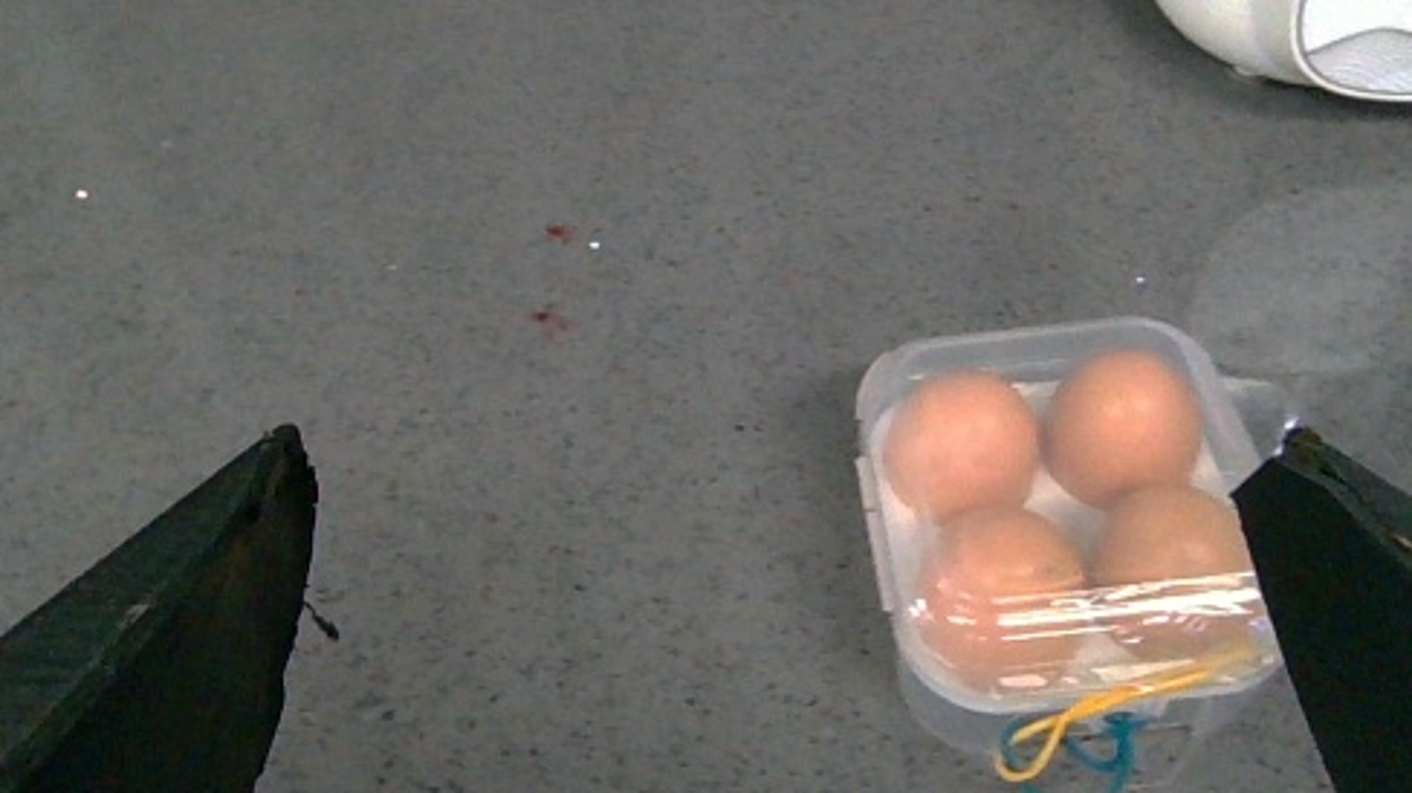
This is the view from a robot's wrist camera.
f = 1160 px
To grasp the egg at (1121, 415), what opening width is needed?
roughly 4.3 centimeters
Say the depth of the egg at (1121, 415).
roughly 31.1 centimeters
